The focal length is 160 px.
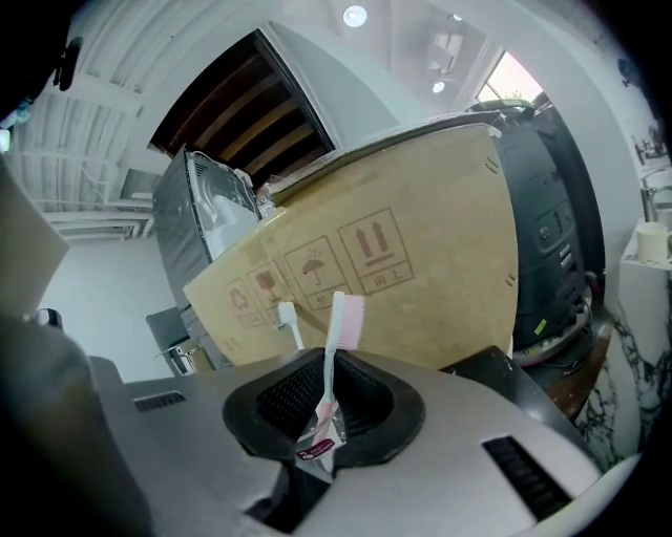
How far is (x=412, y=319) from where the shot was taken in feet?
0.508

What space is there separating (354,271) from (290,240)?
7.0 centimetres

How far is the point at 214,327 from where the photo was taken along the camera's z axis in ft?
0.784

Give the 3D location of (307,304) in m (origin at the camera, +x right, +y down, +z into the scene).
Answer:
(-0.032, 0.042, 0.173)

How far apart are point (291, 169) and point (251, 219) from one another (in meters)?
1.033

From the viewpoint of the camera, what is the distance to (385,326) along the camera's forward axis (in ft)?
0.534

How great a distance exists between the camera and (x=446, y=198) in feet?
0.378

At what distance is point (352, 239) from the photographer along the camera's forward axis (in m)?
0.142

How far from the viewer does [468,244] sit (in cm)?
12.3

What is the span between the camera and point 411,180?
0.117 meters

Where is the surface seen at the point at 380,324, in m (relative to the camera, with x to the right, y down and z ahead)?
(0.048, 0.062, 0.163)

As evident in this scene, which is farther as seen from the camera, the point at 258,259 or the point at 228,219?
the point at 228,219

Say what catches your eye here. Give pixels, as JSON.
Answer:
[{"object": "pink toothbrush", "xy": [337, 323]}]

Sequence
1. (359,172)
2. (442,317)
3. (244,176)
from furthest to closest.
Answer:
(244,176)
(442,317)
(359,172)

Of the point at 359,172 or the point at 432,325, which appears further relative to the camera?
the point at 432,325

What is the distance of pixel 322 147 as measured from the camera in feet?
4.587

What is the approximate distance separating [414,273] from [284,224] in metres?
0.134

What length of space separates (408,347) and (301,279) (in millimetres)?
147
